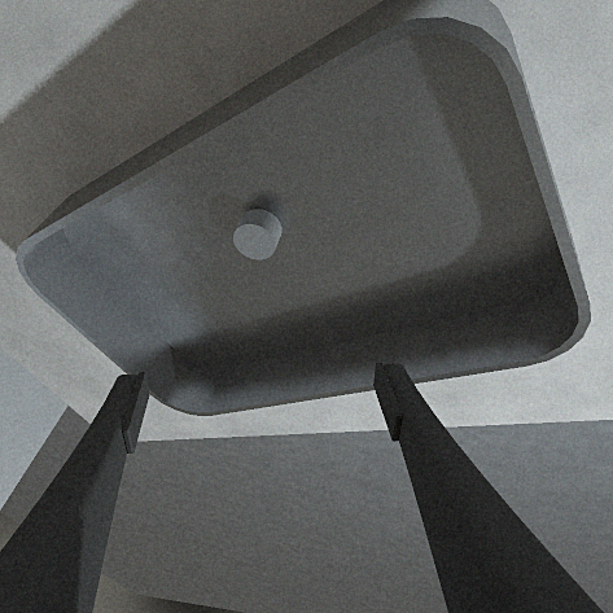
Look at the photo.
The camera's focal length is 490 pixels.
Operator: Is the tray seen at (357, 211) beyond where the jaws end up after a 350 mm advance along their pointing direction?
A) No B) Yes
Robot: A) No
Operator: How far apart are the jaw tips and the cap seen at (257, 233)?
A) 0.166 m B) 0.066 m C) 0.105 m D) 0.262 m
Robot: A) 0.166 m
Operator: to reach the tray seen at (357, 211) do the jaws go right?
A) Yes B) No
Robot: A) Yes
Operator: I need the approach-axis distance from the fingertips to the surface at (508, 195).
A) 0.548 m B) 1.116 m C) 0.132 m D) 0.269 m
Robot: C) 0.132 m
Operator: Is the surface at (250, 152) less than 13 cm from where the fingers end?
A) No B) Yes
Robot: A) No
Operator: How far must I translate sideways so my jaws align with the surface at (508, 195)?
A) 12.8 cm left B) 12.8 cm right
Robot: B) 12.8 cm right
